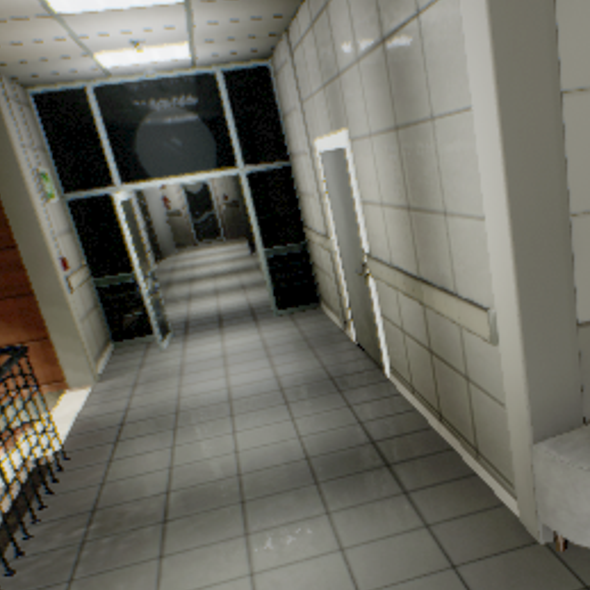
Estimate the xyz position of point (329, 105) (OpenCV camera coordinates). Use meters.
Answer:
(0.38, -1.63, 7.23)

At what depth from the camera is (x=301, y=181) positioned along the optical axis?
1044 cm

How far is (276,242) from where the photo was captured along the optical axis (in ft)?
36.7

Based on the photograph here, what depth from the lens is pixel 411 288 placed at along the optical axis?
5167 millimetres

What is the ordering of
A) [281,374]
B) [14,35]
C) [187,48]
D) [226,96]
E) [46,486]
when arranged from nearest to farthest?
1. [46,486]
2. [14,35]
3. [281,374]
4. [187,48]
5. [226,96]

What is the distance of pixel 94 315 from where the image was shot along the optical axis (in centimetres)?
1051

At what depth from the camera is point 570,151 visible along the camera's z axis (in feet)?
10.6

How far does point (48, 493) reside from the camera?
5.77 meters

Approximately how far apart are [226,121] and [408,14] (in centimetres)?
685

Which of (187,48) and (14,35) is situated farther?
(187,48)

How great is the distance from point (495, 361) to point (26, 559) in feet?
10.3

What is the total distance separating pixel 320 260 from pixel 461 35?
6936mm

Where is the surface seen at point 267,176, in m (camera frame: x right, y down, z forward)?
(-0.27, -1.53, 11.04)

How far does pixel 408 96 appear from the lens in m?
4.54

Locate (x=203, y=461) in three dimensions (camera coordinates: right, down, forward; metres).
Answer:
(-0.69, 1.31, 5.78)

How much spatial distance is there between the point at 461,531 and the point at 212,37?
6.36m

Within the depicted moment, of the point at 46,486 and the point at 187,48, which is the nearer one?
the point at 46,486

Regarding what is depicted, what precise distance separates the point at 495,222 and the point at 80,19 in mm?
4782

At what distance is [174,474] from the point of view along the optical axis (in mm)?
5626

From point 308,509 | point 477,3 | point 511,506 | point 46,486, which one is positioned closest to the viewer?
point 477,3

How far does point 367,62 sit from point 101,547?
3622 mm

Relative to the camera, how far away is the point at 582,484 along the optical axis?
2.99m

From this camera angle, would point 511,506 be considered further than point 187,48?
No
